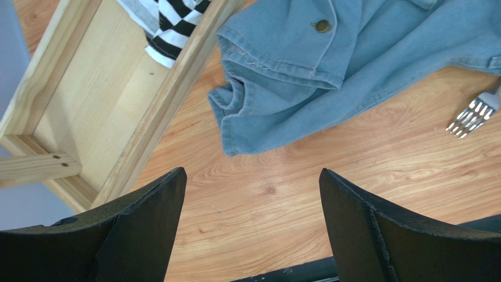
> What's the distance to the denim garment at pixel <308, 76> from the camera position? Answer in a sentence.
The depth of the denim garment at pixel <308, 76> is 31.3 centimeters.
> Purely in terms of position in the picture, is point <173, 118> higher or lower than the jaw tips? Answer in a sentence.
Point <173, 118> is higher in the picture.
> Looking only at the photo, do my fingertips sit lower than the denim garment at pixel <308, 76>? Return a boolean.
True.
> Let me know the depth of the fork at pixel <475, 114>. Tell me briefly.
The depth at the fork at pixel <475, 114> is 31.0 centimeters.
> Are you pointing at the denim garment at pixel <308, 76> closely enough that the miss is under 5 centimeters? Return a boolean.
false
